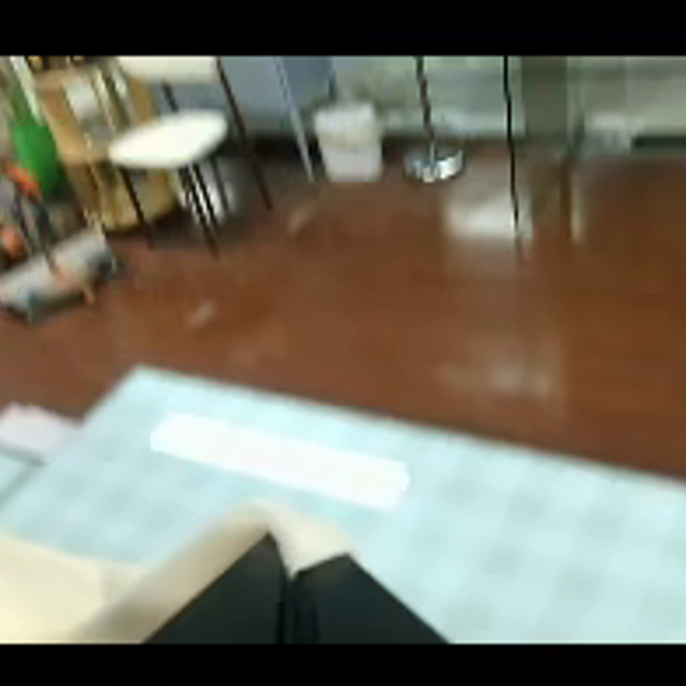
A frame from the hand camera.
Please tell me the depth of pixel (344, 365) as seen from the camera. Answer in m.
1.97 metres.
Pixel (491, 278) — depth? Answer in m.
2.11 metres.
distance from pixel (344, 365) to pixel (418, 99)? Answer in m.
1.11 metres.
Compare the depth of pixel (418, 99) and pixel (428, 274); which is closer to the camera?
Pixel (428, 274).
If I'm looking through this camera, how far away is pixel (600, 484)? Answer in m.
0.82 metres.
